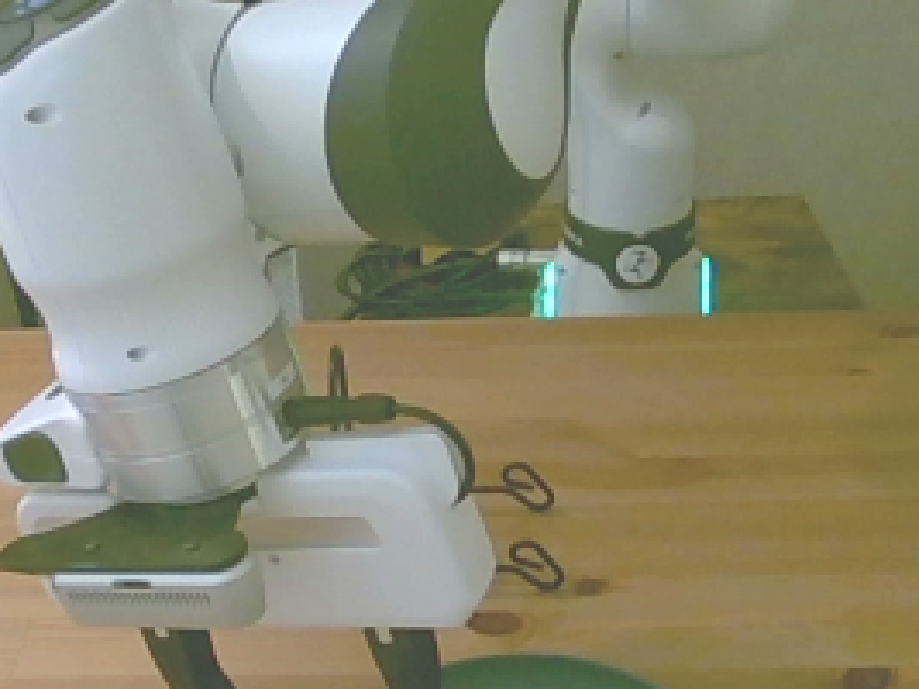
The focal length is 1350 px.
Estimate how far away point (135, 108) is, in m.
0.436
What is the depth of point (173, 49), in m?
0.449
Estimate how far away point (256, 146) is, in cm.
49.1
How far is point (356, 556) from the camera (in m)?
0.508
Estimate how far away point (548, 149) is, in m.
0.480
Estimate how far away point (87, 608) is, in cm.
58.3
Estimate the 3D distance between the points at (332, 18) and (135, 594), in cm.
24.9
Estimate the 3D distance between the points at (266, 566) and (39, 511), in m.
0.102
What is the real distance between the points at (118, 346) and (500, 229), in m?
0.143
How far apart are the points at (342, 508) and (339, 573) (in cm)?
3.2
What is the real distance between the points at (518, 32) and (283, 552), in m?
0.212
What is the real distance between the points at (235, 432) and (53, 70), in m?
0.138
